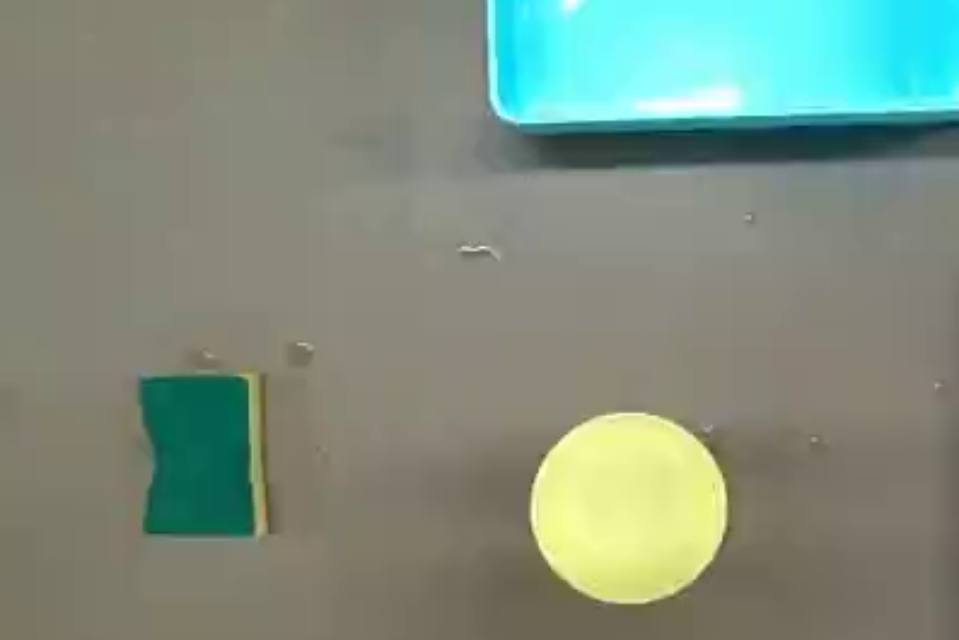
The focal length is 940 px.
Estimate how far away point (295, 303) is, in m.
0.594
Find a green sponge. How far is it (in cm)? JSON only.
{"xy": [199, 416], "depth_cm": 60.2}
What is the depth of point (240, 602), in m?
0.621
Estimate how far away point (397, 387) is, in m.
0.603
